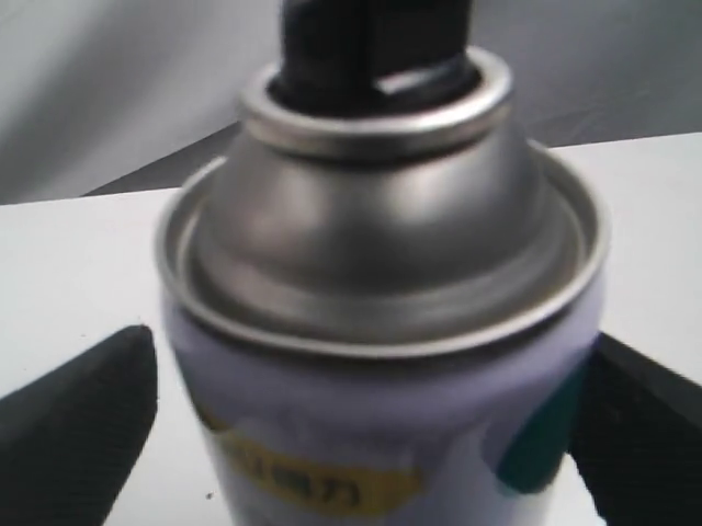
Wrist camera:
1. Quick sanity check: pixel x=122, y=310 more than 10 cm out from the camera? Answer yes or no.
Yes.
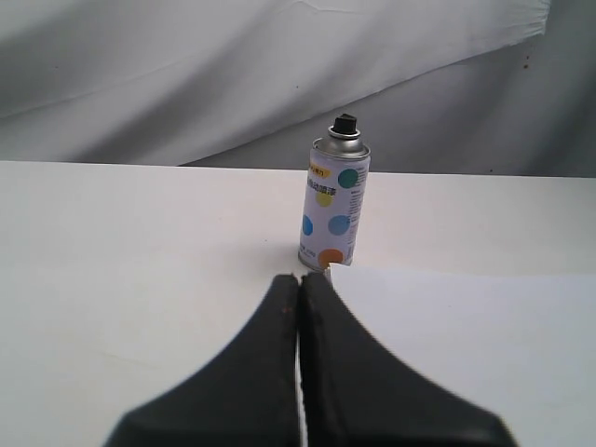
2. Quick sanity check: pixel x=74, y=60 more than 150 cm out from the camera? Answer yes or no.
No.
